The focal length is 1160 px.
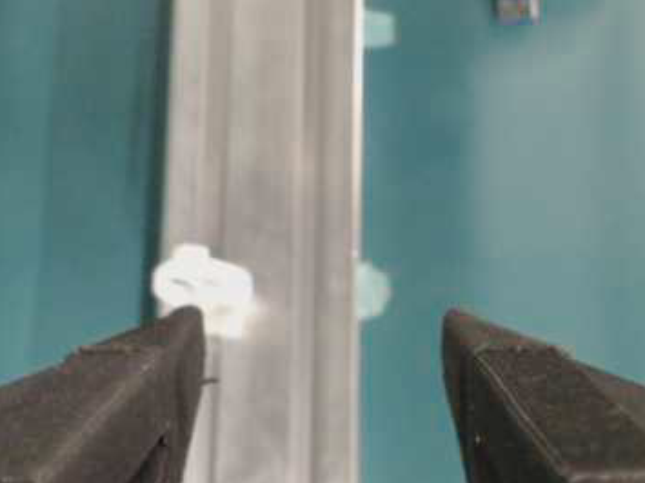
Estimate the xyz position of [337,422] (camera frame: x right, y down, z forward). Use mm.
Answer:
(4, 54, 346)

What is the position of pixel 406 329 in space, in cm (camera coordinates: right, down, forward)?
(2.7, 2.8, 36.9)

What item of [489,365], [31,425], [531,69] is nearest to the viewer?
[31,425]

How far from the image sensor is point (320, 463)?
34.2 centimetres

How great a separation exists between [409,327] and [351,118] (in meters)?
0.070

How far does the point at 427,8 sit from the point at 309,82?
54mm

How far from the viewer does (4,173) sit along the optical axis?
379mm

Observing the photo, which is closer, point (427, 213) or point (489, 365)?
point (489, 365)

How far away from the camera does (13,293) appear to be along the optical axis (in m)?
0.368

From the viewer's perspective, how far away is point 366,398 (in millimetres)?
363

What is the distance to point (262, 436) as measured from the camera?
345 millimetres

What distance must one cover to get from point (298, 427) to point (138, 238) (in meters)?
0.082

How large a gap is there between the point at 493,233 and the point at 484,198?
1.2cm

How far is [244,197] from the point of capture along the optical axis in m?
0.366

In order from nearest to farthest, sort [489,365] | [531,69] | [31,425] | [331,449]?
1. [31,425]
2. [489,365]
3. [331,449]
4. [531,69]

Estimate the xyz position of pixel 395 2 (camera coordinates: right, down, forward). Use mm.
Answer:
(25, -82, 399)

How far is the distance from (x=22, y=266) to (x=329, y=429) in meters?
0.112

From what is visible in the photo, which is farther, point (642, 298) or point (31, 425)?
point (642, 298)

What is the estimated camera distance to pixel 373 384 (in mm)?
364

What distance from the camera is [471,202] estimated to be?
0.381 m

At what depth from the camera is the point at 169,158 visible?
0.372m

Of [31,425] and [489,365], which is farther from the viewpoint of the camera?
[489,365]

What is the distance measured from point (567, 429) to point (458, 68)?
30.6 centimetres
